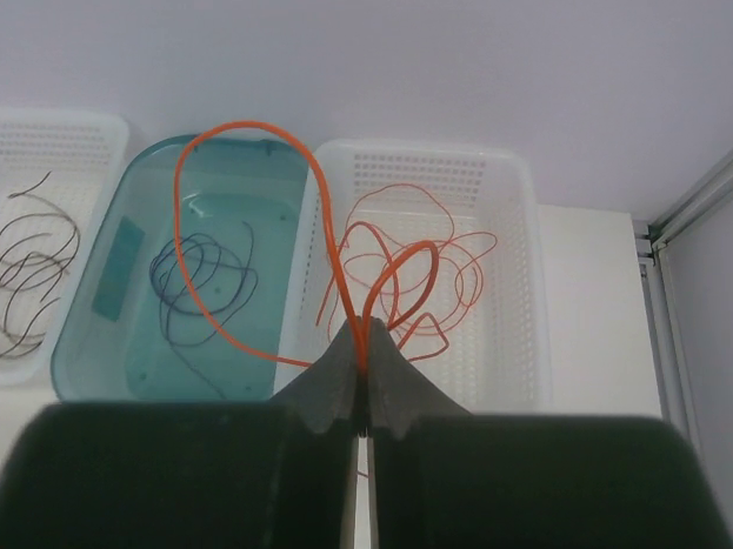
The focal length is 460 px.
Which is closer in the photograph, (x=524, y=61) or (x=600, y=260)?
(x=524, y=61)

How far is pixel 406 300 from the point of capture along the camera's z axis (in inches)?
22.81

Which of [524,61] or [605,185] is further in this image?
[605,185]

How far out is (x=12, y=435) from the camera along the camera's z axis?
1.676 feet

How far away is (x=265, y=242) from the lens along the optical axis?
0.616 m

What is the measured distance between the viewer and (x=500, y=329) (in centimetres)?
53.6

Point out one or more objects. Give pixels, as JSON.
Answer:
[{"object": "single red-orange wire", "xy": [242, 125]}]

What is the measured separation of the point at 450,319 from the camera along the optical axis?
56.8cm

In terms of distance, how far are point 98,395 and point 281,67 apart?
15.77 inches

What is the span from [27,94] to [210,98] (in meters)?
0.238

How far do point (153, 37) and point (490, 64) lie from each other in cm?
34.4

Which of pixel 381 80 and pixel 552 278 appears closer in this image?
pixel 381 80

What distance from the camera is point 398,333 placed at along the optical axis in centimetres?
56.1

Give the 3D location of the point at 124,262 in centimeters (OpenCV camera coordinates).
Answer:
(-29.7, -1.5, 55.9)

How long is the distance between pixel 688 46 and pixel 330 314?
1.476 ft

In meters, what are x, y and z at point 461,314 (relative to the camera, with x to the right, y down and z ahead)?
(0.118, 0.050, 0.570)

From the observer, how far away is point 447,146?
56.1 cm

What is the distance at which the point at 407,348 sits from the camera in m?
0.552
